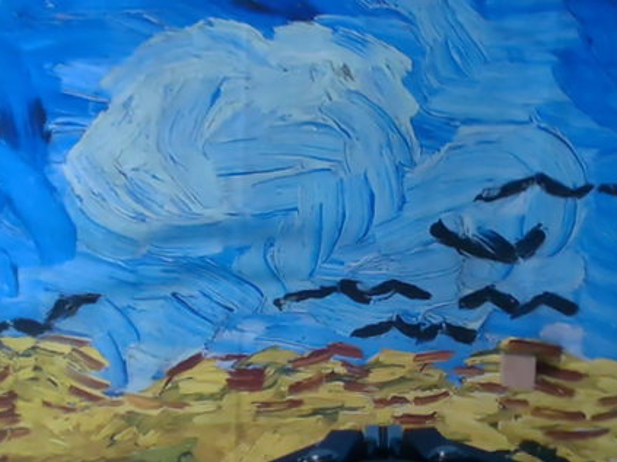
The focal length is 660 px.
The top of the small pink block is 20 mm above the table.
